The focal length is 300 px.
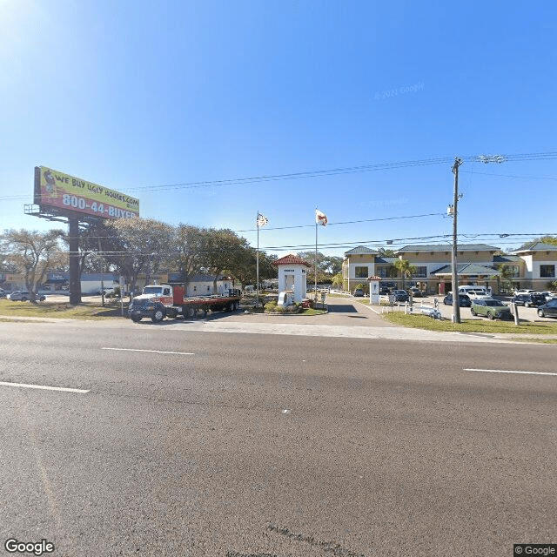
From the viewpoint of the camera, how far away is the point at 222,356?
9719 millimetres

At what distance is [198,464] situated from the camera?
12.3 ft

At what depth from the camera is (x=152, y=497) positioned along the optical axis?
3.17m

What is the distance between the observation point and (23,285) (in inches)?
2906

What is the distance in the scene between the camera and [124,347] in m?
11.0

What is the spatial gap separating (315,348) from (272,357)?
7.32 feet

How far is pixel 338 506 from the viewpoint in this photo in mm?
3047

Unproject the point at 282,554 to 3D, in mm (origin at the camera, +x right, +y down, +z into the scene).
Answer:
(32, 2272, 2484)

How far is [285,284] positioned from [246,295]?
20568 millimetres

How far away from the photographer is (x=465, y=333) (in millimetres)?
15727

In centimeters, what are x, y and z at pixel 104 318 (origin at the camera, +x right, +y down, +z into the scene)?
(-1355, 314, 2347)

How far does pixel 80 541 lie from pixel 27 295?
180ft

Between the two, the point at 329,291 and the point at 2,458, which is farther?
the point at 329,291

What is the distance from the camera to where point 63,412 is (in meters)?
5.30

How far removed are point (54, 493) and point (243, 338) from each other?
10.5m

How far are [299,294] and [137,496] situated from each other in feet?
89.8

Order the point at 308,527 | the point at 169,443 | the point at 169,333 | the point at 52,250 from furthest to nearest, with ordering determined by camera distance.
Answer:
the point at 52,250, the point at 169,333, the point at 169,443, the point at 308,527

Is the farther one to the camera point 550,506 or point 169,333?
point 169,333

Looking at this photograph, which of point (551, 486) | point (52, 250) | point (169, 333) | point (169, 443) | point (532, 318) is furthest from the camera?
point (52, 250)

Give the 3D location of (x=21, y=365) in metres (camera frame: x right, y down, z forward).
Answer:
(-7.14, 2.43, 8.39)

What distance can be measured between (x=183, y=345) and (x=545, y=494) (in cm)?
1057

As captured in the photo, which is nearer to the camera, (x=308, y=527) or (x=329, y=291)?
(x=308, y=527)

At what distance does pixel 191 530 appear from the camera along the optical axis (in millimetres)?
2725
